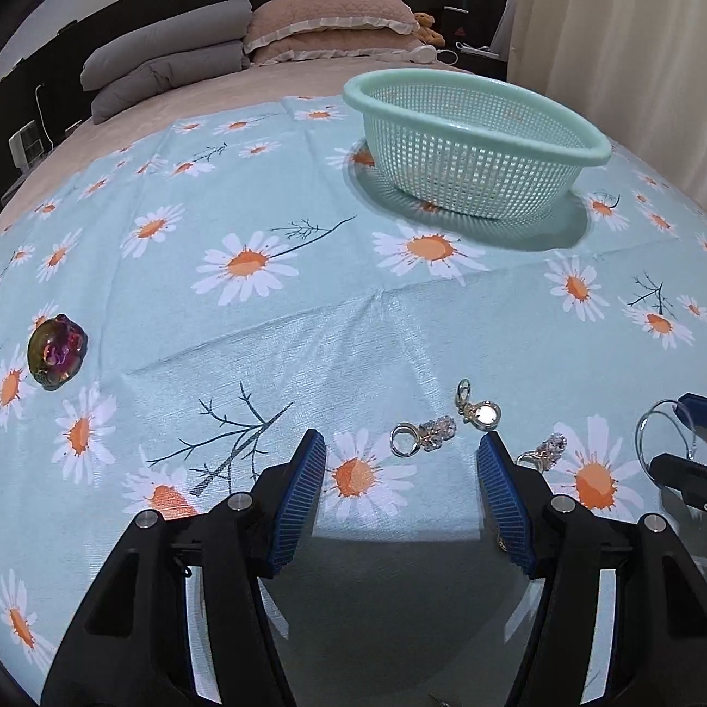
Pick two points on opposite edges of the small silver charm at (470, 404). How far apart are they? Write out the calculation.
Real size: about 2.3 cm
Edge pixels: (456, 392), (496, 427)
Apparent size = sqrt((496 - 456)^2 + (427 - 392)^2) = 53 px
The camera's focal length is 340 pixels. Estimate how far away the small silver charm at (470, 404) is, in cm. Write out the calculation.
Distance = focal length * real size / apparent size = 340 * 2.3 / 53 = 14.8 cm
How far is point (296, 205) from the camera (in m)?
0.202
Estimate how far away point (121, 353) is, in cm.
12.9
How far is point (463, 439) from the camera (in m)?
0.128
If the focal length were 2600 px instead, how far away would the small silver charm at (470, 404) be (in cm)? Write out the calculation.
Distance = focal length * real size / apparent size = 2600 * 2.3 / 53 = 112.8 cm
